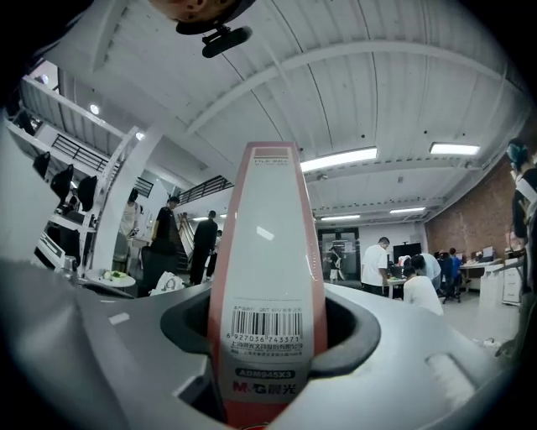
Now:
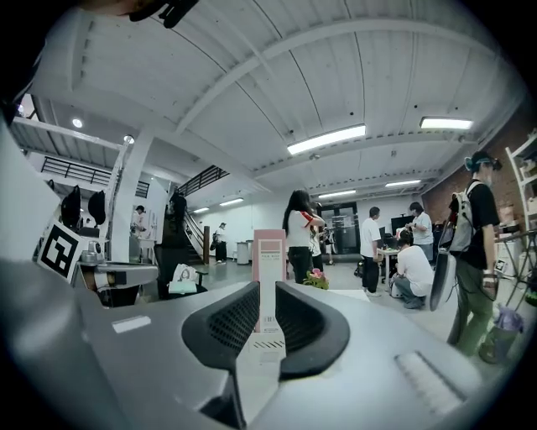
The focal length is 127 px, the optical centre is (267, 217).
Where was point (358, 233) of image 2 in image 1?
[359, 259]
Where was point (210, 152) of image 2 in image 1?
[217, 160]
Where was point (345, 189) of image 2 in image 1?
[349, 213]
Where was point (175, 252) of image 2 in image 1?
[164, 258]
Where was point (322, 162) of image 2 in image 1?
[328, 184]
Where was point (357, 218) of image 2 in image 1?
[358, 244]
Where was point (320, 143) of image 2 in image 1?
[329, 163]
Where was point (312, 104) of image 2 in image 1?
[325, 123]
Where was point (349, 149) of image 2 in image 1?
[357, 172]
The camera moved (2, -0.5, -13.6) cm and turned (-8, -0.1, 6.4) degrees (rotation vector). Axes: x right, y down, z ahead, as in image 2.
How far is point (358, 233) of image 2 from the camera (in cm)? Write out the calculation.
In image 1: (359, 259)
Lens distortion: too large to triangulate
Estimated depth ≈ 458.0 cm
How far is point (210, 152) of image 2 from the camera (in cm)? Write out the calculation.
In image 1: (217, 160)
Lens distortion: too large to triangulate
Estimated depth ≈ 222.8 cm
